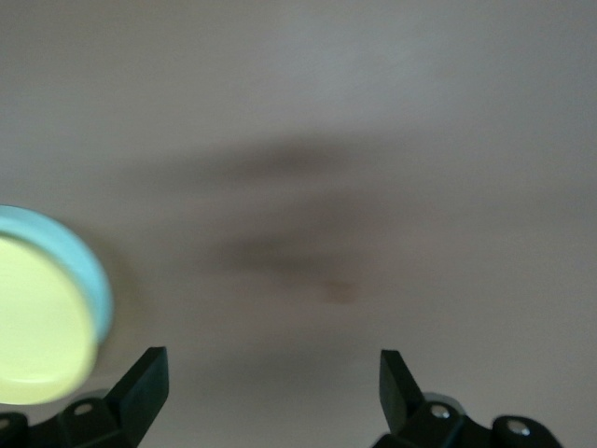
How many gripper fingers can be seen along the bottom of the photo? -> Two gripper fingers can be seen.
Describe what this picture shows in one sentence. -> A gripper with two black fingers is above a plain grey surface with blurry shadows, and a round yellow item overlapping a round light blue one is at the left edge.
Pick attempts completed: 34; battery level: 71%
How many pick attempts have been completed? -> 34 pick attempts have been completed.
I'd like the distance from the camera to the yellow plate at <38, 322>. [millimeters] Reply in plain English. -> I'd estimate 347 millimetres.
Figure out whether the spot at <488, 402> or the spot at <123, 121> is nearer the camera. Reply in plain English. -> The spot at <123, 121> is the nearer one.
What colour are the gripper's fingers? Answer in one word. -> Black
Depth check: which is nearer the camera, the spot at <381, 432> or the spot at <485, 233>? Reply in plain English. -> The spot at <485, 233> is nearer the lens.
